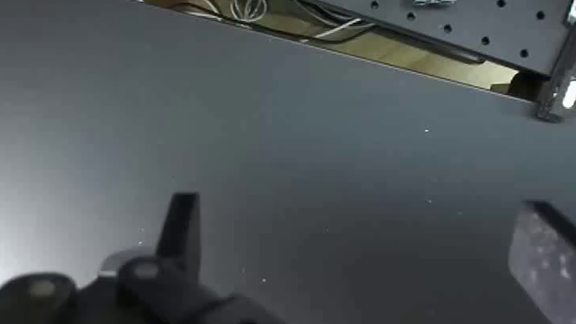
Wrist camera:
Let me know the depth of the black worktop at (293, 127).
A) 29.7 cm
B) 50.5 cm
B
How far does pixel (229, 68) lie from the point of view of this shot?
A) 24.9 cm
B) 35.5 cm
C) 50.7 cm
C
Can you tell how far pixel (474, 71) is from the camera?
A) 53.2 cm
B) 23.6 cm
C) 35.5 cm
A
depth from camera for pixel (175, 37)
A) 21.7 cm
B) 51.1 cm
C) 33.3 cm
D) 14.1 cm
B
